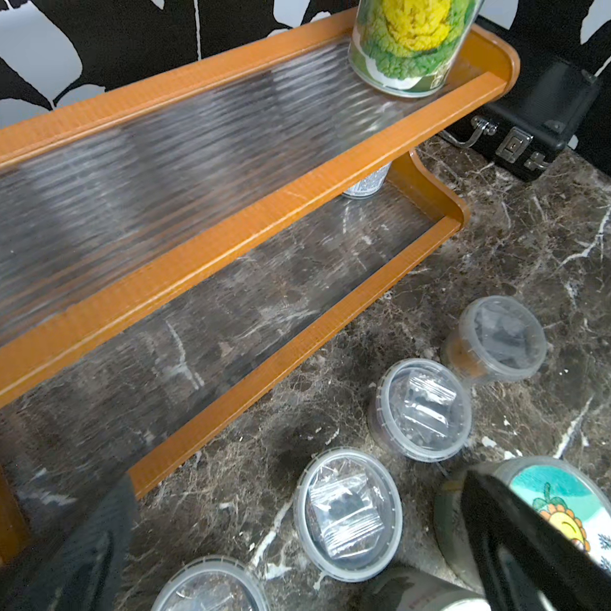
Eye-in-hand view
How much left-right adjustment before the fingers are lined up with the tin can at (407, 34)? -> Right: 3 in
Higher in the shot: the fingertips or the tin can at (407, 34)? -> The tin can at (407, 34)
